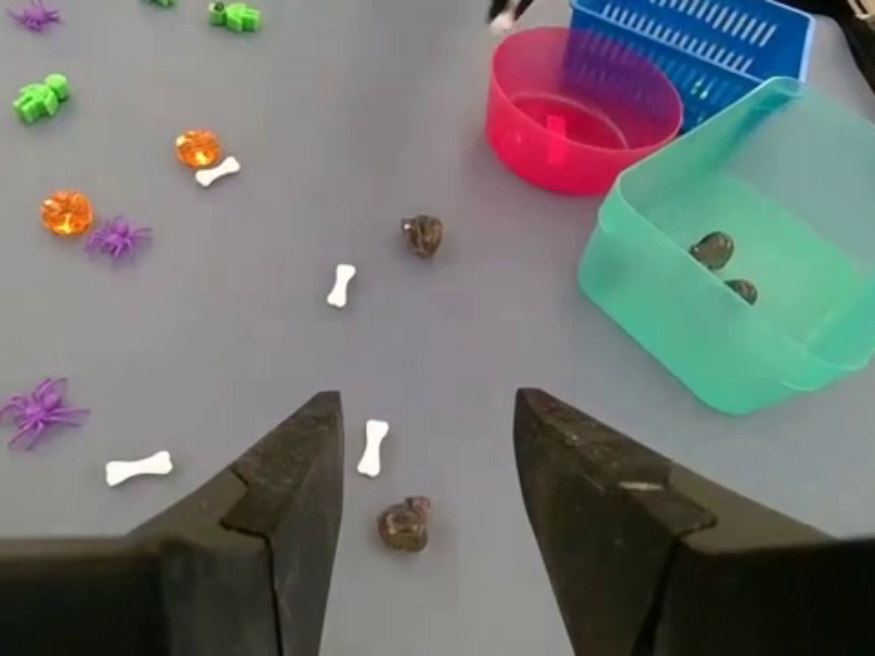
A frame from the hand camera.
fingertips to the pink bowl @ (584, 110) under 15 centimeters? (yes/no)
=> No.
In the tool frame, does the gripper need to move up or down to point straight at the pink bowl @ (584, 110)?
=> Up.
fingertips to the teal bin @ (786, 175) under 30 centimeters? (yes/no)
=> No.
